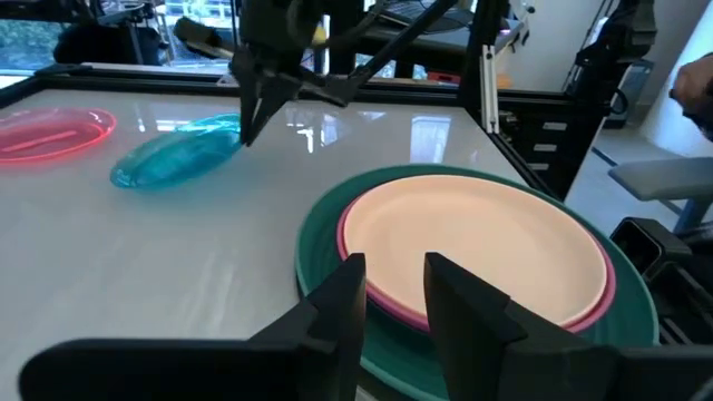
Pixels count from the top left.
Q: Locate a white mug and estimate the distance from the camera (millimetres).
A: I don't see a white mug.
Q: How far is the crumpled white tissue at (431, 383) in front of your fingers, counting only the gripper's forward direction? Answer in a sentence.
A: I don't see a crumpled white tissue.
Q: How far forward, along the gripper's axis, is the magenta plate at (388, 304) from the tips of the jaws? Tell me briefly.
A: 82 mm ahead.
